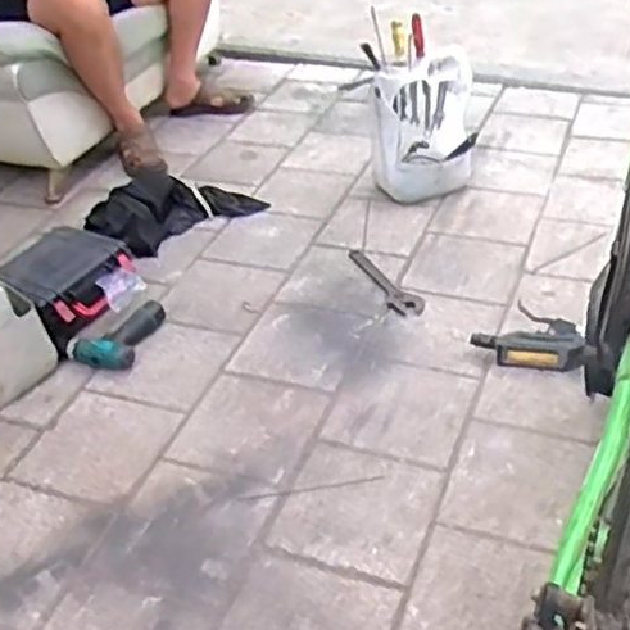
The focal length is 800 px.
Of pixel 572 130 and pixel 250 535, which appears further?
pixel 572 130

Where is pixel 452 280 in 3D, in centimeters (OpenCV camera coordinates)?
(30.1, -7.5, 177.2)

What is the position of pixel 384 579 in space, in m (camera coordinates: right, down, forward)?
(0.104, 0.398, 1.188)

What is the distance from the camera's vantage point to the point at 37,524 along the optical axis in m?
1.292

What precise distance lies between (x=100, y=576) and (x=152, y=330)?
0.596 meters

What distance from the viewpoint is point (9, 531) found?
1274 millimetres

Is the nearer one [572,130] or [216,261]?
[216,261]

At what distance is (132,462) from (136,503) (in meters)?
0.112

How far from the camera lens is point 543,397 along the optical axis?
4.786 ft

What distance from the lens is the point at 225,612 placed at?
3.726 ft

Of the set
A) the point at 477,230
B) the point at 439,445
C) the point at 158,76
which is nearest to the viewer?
the point at 439,445

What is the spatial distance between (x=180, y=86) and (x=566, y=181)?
120.7 cm

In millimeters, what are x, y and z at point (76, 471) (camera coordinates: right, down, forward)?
(-418, 274, 1386)

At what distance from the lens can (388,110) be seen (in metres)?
1.946

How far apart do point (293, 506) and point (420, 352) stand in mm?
449

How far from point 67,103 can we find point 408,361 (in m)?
1.231

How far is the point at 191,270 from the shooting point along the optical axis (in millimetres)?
1937

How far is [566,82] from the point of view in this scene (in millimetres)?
2619

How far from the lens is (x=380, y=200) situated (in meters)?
2.042

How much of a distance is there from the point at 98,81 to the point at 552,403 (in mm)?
1506

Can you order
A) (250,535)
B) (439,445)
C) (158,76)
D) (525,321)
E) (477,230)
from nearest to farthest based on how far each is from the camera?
(250,535) → (439,445) → (525,321) → (477,230) → (158,76)

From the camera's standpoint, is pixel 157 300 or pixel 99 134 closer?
pixel 157 300

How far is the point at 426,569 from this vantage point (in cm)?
118.3
